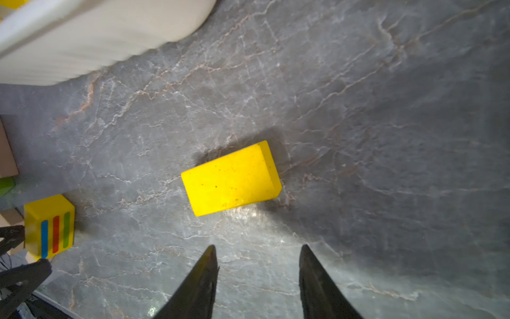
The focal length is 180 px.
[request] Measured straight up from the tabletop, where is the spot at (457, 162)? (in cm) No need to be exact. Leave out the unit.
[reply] 0
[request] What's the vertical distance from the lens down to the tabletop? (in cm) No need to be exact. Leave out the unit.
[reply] 11
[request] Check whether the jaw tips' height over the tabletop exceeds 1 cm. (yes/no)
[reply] yes
